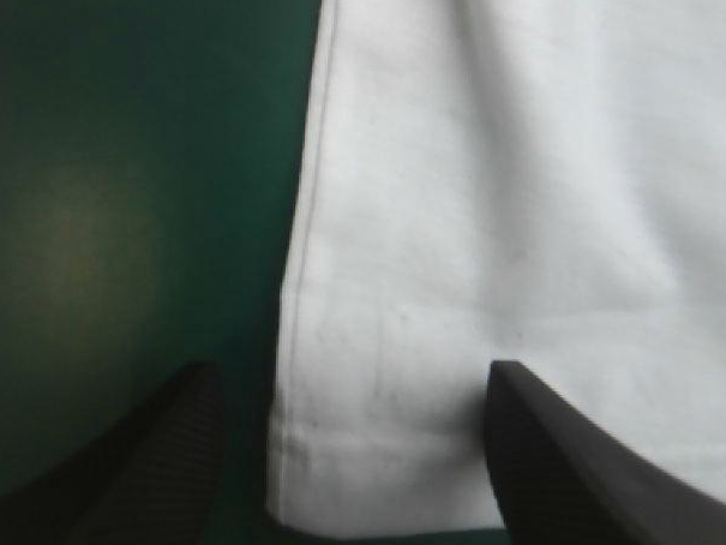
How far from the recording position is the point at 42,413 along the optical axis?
0.133 meters

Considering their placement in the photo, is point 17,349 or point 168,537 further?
point 17,349

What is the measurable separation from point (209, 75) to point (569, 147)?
80 mm

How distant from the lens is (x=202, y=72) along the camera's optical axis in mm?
126

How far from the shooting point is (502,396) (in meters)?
0.109

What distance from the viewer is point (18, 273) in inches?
5.10

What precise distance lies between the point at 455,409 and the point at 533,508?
3.5 cm

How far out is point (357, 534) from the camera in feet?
0.435

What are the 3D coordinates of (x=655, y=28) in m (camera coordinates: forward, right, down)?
(0.131, 0.065, -0.054)

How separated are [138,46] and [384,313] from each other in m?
0.078

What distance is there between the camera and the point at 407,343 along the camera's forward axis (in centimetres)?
12.9

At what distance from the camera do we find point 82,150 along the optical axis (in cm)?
12.7

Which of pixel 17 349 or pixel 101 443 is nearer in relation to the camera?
pixel 101 443

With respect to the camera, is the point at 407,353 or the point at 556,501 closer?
the point at 556,501

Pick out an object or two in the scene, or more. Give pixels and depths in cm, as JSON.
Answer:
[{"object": "T-shirt", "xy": [478, 228], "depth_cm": 13.2}]

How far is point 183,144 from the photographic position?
0.419 ft

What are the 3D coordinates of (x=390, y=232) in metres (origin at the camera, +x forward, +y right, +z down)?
(0.132, 0.006, -0.009)

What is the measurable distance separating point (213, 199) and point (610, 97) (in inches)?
3.58
